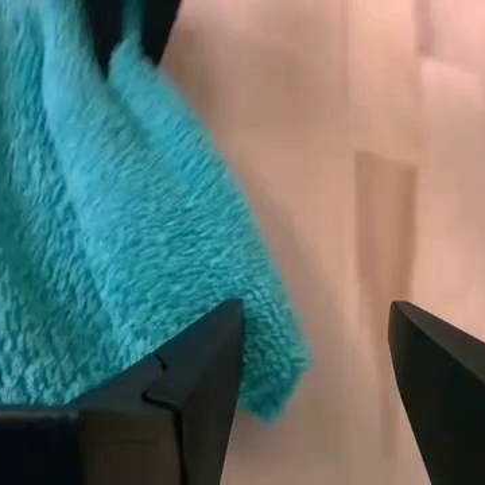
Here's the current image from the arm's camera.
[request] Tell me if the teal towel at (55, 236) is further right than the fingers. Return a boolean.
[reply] false
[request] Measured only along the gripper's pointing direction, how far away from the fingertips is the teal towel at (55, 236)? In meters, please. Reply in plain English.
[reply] Ignoring sideways offset, the teal towel at (55, 236) is ahead of the fingertips along the gripper's pointing direction by 0.014 meters.
